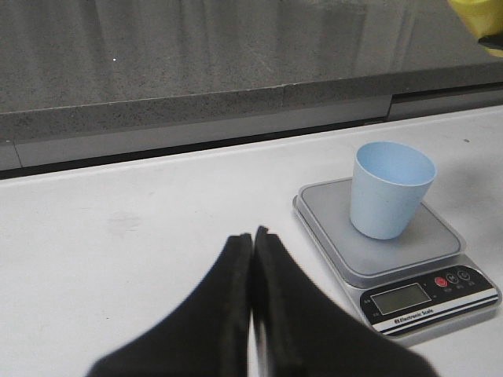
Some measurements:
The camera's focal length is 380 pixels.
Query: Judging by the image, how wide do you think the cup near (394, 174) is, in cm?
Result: 6.7 centimeters
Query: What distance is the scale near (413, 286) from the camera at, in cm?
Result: 38.1 centimeters
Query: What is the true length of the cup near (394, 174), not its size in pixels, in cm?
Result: 10.2 centimeters
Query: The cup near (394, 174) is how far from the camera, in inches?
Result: 16.5 inches
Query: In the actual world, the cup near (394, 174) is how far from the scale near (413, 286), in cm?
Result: 11.6 centimeters
